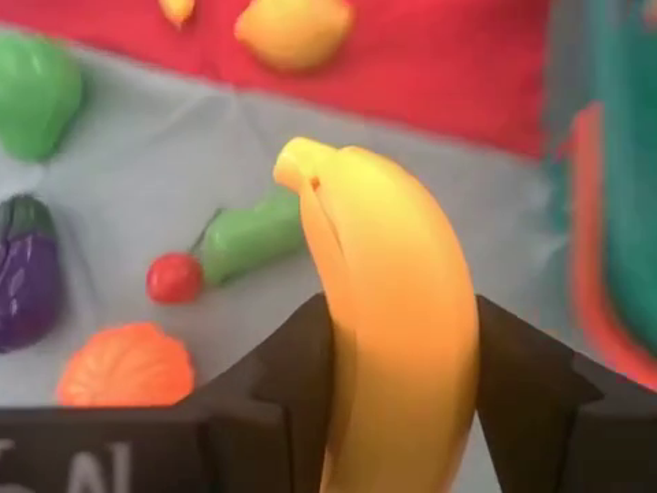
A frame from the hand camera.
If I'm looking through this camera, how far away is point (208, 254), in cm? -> Somewhere near 21.2 cm.
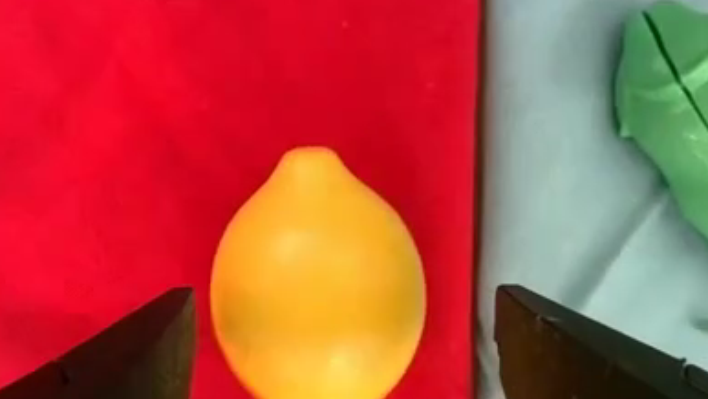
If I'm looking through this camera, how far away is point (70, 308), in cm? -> Somewhere near 12.2 cm.
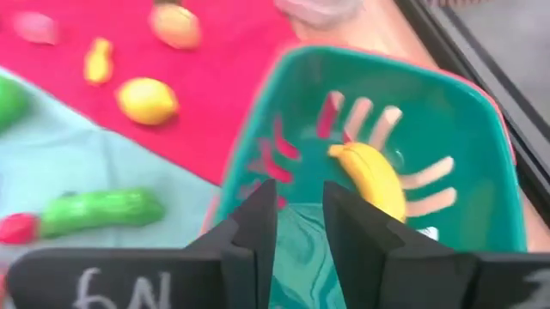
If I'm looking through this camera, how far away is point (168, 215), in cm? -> Somewhere near 23.7 cm.
